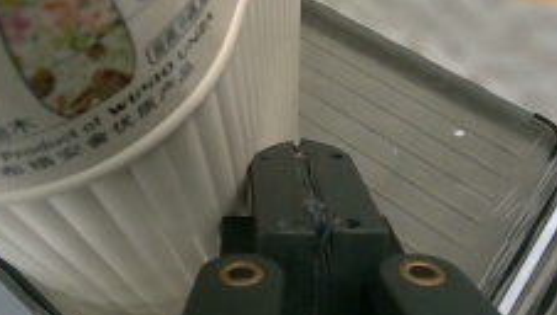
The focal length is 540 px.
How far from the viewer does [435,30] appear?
0.648ft

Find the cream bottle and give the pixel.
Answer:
[35,45]

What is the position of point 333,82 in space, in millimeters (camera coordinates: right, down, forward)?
(21, -29, 206)

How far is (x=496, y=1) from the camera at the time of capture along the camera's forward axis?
0.566 ft

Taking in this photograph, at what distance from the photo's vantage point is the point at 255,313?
6.3 cm

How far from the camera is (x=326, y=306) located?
8.1 centimetres

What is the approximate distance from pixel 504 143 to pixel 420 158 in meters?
0.03

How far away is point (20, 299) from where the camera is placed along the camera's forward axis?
0.17m

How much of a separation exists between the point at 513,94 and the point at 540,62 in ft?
0.06

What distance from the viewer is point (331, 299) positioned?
0.267ft

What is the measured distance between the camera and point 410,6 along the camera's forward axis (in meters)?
0.20

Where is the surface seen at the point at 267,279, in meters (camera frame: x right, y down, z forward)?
(-0.002, 0.016, 0.070)

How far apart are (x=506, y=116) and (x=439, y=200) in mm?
43

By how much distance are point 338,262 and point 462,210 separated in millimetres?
111

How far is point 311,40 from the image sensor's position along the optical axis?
21.6 centimetres
